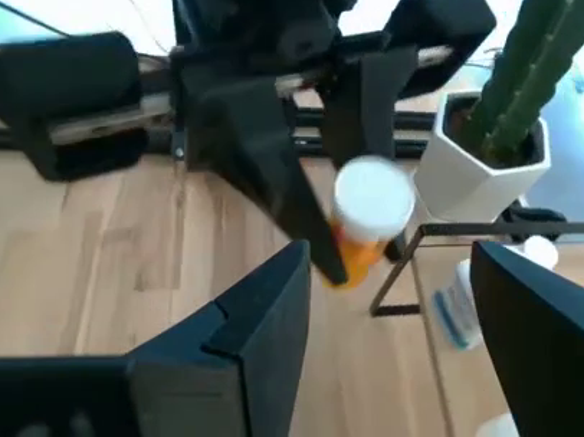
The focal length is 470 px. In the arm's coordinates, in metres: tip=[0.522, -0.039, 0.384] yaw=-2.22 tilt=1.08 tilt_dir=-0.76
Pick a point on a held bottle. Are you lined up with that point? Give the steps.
Held bottle: at (363, 213)
Going straight down, the gripper lands: below the image
Gap right in the image ≈ -0.004 m
Gap up in the image ≈ 0.025 m
Image right, in the arm's axes = (cos(yaw), sin(yaw)) = (cos(-2.22), sin(-2.22)) = (-0.605, -0.797)
Image up, in the arm's axes = (-sin(yaw), cos(yaw)) = (0.797, -0.605)
Move = gap right × image right + gap up × image up = -0.004 × (-0.605, -0.797) + 0.025 × (0.797, -0.605) = (0.022, -0.012) m
New position = tip + move = (0.522, -0.039) + (0.022, -0.012) = (0.544, -0.051) m
Length of the move = √(0.022² + (-0.012)²) = 0.025 m
Lined up (within 0.02 m)? 0.025 ≥ 0.02, so no
